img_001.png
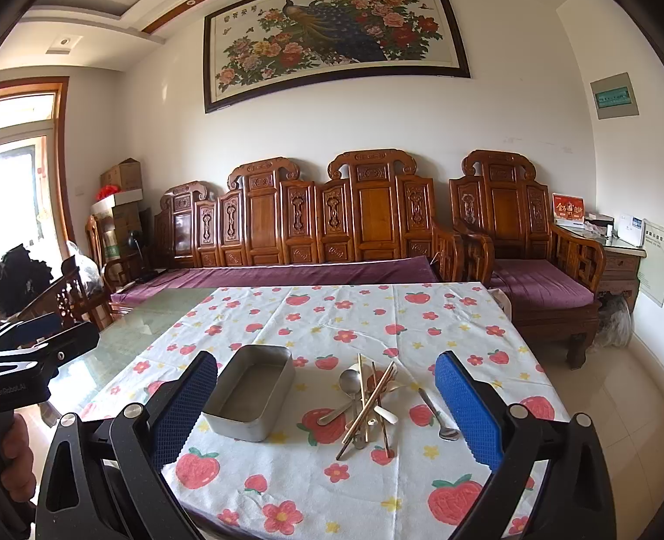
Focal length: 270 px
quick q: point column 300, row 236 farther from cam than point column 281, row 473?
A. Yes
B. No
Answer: A
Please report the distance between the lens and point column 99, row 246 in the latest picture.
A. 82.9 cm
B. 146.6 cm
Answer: B
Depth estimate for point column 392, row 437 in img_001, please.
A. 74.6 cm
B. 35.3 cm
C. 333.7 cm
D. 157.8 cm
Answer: B
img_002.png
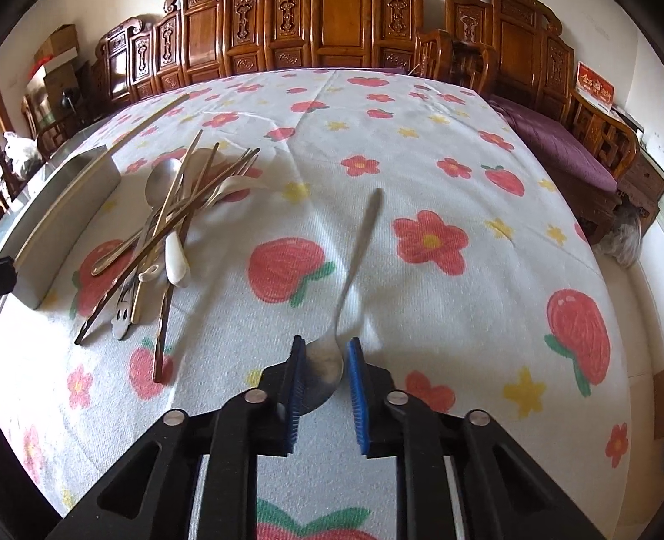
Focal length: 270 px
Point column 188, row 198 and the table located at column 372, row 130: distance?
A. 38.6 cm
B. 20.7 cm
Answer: B
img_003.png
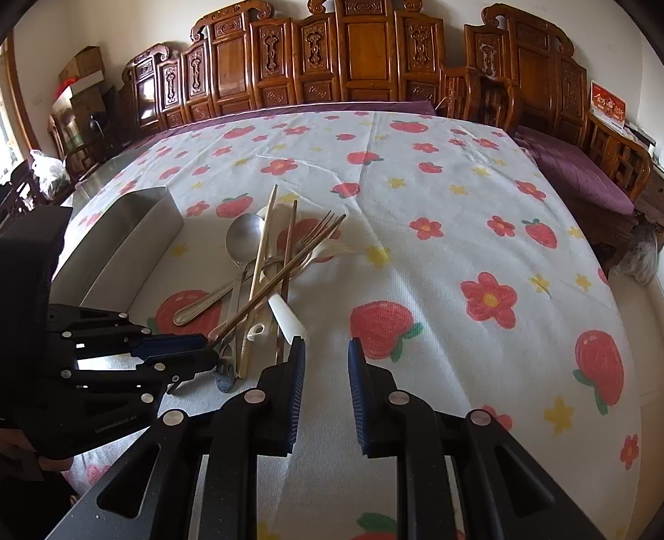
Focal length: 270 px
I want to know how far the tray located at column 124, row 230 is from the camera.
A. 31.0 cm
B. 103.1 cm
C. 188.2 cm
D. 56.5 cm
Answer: A
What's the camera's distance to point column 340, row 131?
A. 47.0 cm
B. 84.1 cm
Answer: A
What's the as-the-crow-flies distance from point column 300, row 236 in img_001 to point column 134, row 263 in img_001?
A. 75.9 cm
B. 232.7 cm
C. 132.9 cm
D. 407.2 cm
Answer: C
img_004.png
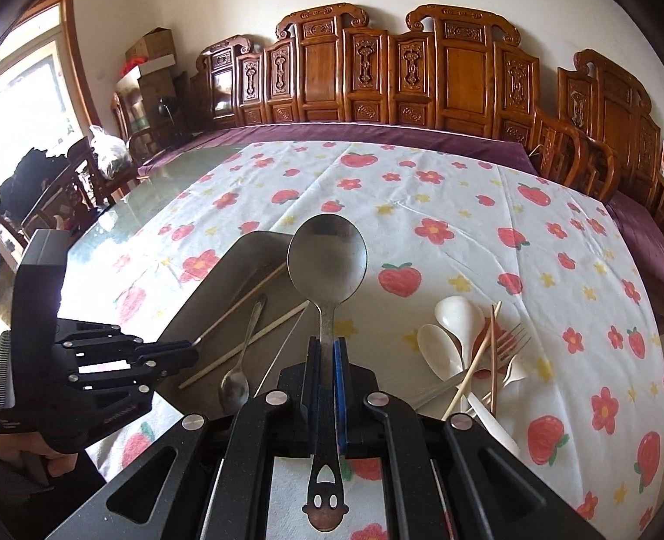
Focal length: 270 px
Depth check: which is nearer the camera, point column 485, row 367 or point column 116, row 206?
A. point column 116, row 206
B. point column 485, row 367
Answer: B
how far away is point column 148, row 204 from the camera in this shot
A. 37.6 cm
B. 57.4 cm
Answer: B
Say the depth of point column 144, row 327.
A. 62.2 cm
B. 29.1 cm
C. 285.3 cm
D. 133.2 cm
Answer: B
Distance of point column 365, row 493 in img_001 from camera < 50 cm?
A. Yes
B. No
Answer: A
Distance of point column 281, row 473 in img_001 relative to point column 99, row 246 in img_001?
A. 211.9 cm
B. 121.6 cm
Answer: A
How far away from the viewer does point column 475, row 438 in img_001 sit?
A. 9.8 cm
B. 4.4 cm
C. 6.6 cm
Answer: C
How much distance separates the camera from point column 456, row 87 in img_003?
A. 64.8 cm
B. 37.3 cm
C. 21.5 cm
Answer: A
